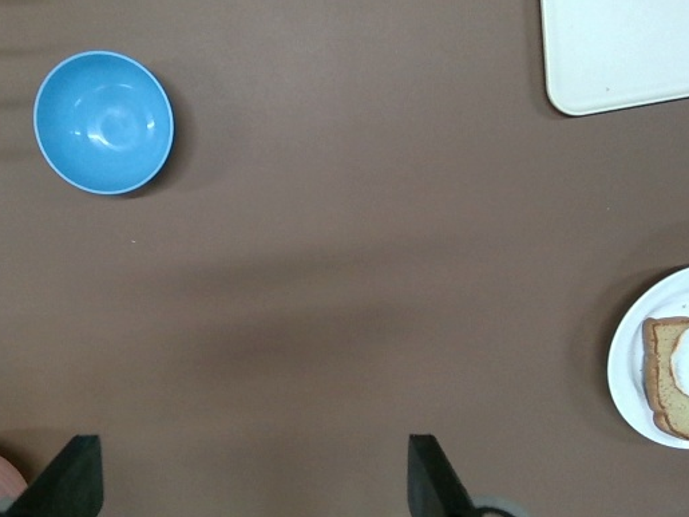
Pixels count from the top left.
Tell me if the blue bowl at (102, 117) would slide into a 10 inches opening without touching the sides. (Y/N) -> Y
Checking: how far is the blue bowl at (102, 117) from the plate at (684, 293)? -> Close to 25.9 inches.
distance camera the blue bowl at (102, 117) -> 21.1 inches from the camera.
